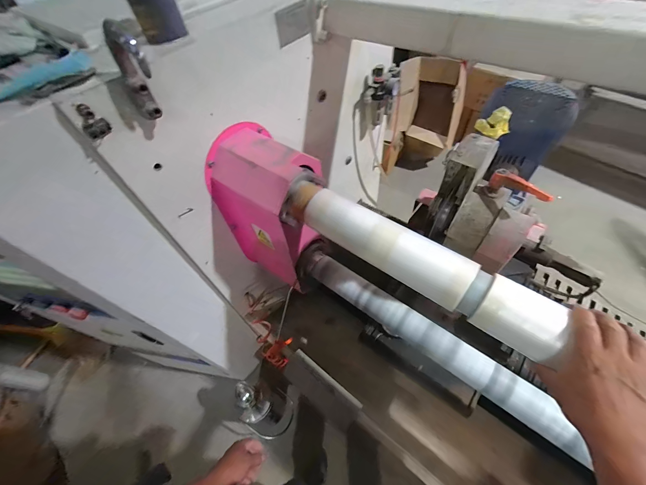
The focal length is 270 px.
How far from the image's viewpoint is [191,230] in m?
0.66

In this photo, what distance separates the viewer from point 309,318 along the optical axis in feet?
3.69

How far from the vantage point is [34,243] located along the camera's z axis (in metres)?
0.77

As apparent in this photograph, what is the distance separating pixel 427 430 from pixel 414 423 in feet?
0.14

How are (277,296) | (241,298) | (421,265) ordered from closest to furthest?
(421,265) < (241,298) < (277,296)

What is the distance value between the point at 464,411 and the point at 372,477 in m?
0.70

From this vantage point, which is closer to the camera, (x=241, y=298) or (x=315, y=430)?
(x=241, y=298)

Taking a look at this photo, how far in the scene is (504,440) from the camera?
0.85 metres

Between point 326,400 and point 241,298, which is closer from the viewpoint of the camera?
point 241,298

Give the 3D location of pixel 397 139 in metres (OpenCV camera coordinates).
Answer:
(0.563, -0.771, 2.047)

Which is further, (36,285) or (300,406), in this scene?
(300,406)

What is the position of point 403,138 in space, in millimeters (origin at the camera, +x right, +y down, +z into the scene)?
(613, -789, 2060)

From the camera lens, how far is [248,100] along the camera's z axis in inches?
24.39

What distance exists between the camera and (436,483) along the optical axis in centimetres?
69.8

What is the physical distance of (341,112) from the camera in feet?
2.96

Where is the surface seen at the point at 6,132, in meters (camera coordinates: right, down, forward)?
(-0.434, -0.151, 0.373)

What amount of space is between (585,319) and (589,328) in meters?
0.01

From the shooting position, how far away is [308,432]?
1.22m

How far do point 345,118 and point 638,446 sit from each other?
3.094 feet

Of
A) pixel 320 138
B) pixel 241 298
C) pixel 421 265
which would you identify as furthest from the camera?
pixel 241 298

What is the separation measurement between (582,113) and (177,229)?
2848mm

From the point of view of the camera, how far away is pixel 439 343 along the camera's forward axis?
62.0 centimetres

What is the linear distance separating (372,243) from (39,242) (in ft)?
3.07
